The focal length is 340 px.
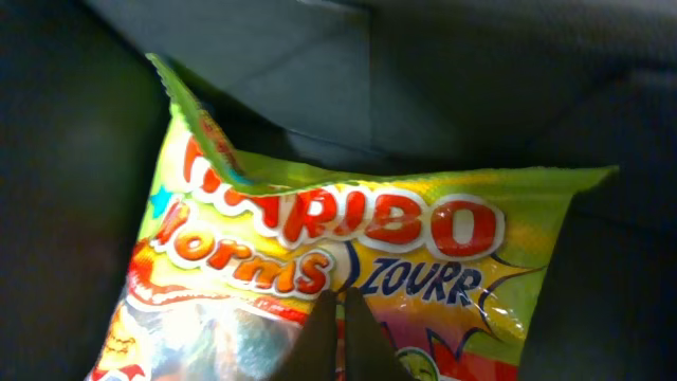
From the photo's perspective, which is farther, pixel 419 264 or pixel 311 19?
pixel 419 264

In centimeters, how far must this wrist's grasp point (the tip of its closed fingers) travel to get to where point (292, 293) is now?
1.5

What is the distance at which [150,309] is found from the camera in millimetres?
103

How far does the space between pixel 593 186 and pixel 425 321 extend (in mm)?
61

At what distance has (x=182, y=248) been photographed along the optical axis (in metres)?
0.104

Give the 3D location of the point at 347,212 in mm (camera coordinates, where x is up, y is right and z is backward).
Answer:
(-7, 4, -105)

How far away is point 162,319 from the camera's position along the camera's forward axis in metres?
0.103

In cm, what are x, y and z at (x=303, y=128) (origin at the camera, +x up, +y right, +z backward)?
(2.0, -1.1, -11.4)

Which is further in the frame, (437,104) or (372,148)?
(372,148)

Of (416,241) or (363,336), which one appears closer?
(363,336)

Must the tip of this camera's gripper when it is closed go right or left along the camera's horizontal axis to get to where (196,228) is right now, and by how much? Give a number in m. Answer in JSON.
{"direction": "left", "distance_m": 0.042}

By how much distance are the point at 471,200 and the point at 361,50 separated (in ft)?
0.188

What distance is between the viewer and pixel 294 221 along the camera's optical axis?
104 millimetres

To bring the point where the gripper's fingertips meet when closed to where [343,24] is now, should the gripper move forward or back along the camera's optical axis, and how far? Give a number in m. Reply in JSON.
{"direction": "back", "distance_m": 0.030}

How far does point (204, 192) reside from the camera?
107 millimetres

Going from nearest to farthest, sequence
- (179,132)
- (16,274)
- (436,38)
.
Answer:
(436,38), (16,274), (179,132)

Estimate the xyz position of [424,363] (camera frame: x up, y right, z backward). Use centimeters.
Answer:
(-5.0, 2.6, -9.8)

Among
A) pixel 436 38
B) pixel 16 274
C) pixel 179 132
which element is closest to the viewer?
pixel 436 38

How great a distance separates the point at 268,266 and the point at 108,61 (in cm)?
7.5

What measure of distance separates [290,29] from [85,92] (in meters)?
0.065

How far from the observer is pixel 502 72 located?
0.065 meters

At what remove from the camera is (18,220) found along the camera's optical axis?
0.085 m

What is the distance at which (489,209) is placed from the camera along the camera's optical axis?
10.1 centimetres

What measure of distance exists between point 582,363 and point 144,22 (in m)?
0.160

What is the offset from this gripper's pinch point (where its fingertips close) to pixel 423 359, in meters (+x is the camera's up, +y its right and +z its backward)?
(-0.014, 0.026, -0.004)

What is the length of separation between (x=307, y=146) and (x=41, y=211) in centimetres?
7.7

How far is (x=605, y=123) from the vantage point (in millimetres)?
71
